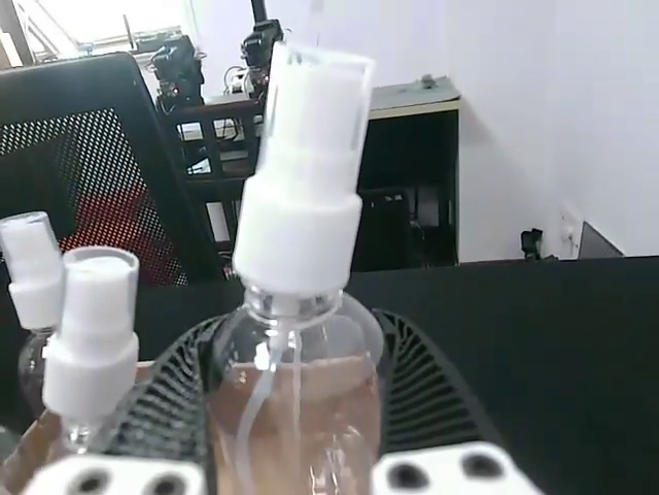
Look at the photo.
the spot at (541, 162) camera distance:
170 cm.
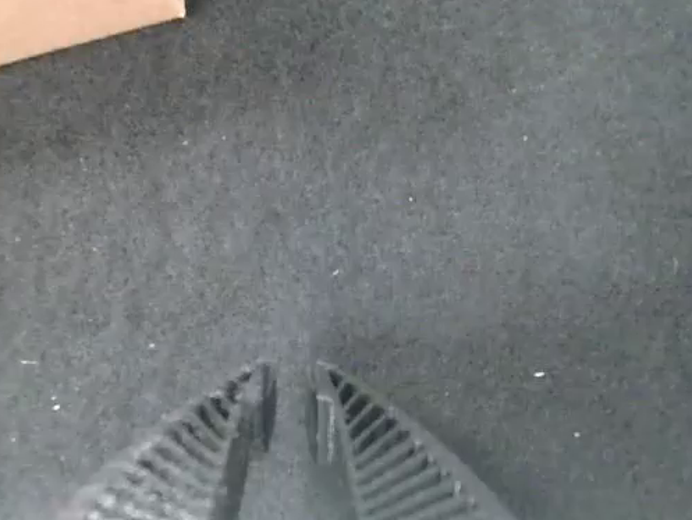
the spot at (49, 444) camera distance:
14 cm.
